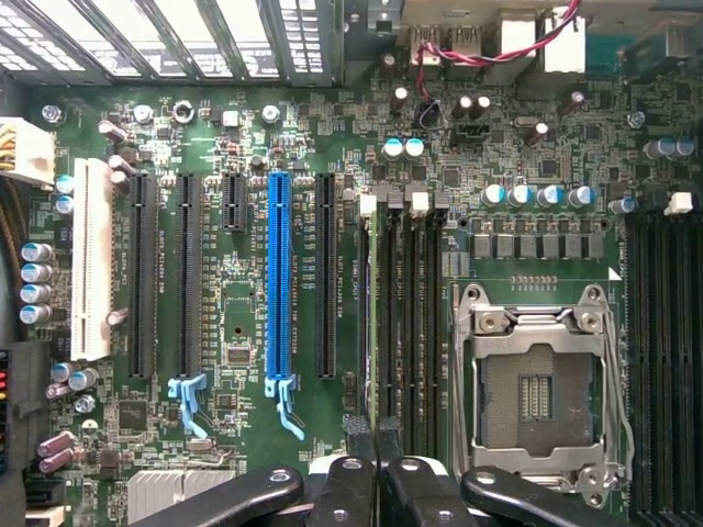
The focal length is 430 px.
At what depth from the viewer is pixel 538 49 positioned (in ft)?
0.57

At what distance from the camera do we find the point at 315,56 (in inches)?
6.83

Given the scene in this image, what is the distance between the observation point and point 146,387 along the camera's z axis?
19.4 cm

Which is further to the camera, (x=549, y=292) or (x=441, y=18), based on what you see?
(x=549, y=292)

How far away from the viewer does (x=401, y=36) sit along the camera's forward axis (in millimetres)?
188

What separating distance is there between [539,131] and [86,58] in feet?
0.64

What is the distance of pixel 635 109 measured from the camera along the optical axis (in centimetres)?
20.3

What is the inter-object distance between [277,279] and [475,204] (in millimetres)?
96

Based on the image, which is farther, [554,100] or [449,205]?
[554,100]

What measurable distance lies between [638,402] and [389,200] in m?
0.15

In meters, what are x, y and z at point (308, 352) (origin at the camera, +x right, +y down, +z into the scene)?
(-0.019, 0.038, 0.196)

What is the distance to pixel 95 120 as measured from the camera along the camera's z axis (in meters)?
0.20

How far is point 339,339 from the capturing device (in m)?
0.20

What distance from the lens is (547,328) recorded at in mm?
191

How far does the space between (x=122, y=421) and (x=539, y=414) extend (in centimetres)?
18.9

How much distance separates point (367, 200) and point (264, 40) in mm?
73

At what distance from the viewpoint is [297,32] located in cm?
15.6

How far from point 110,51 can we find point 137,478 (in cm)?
18.0

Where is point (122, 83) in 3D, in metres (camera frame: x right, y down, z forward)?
(-0.105, -0.085, 0.197)

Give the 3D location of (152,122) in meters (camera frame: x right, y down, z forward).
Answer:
(-0.091, -0.067, 0.198)
